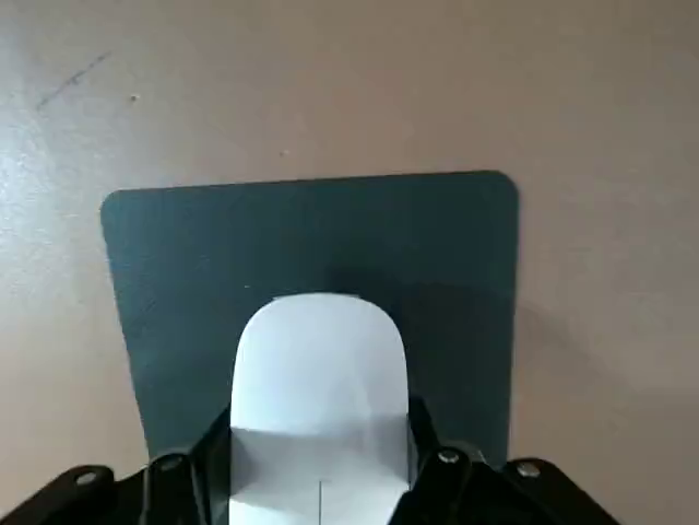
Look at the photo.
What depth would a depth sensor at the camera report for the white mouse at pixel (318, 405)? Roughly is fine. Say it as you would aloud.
One hundred thirty millimetres
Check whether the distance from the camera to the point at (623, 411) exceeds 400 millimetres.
No
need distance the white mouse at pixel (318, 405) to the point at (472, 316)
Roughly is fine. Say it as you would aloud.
Seventy millimetres
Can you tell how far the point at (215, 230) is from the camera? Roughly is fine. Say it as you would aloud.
One hundred sixty-five millimetres
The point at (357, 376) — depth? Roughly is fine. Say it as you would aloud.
One hundred thirty-two millimetres
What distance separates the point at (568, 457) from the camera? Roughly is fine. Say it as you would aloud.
One hundred seventy-four millimetres
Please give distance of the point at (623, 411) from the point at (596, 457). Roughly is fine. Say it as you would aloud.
Twenty-three millimetres
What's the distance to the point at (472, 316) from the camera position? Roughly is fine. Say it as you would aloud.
One hundred sixty-three millimetres
